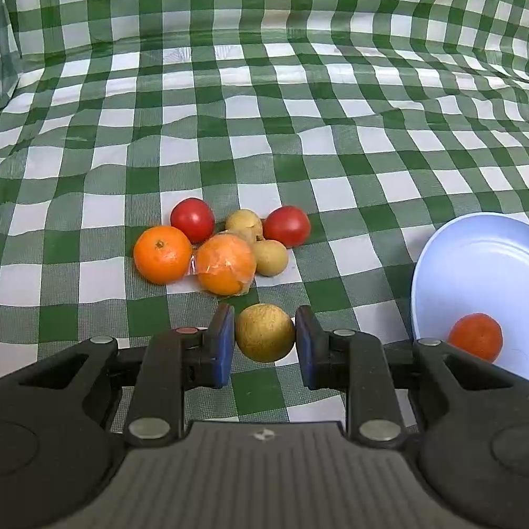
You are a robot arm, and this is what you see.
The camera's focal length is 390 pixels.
> would the orange at (162, 249) be more than 0.058 m across
Reply YES or NO.
NO.
> Between the blue plate at (487, 263) and the orange at (162, 249), what's closest to the camera? Use a full sentence.
Of the orange at (162, 249) and the blue plate at (487, 263), the one nearer the lens is the orange.
> Which lies at the greater depth: the red tomato at (287, 225) or the green-and-white checked cloth at (396, 51)? Use a full sentence.
Of the red tomato at (287, 225) and the green-and-white checked cloth at (396, 51), the one sitting further away is the green-and-white checked cloth.
> How long would a straight line from the orange at (162, 249) to the green-and-white checked cloth at (396, 51) be in m? Use a full sentence.
The direct distance between the orange at (162, 249) and the green-and-white checked cloth at (396, 51) works out to 0.429 m.
